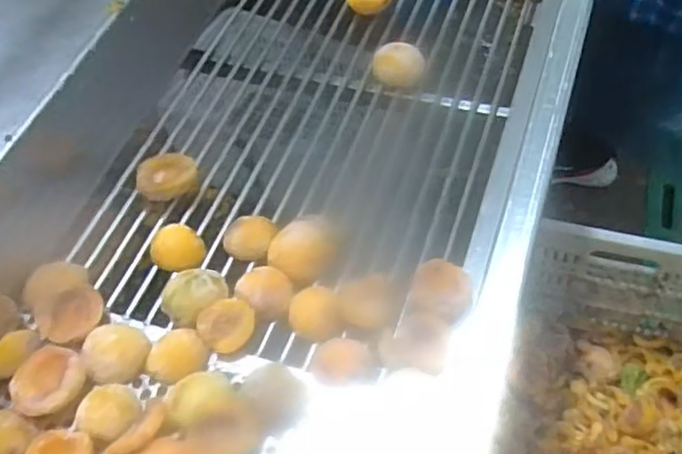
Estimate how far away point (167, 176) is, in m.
0.710
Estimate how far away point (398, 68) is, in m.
0.792
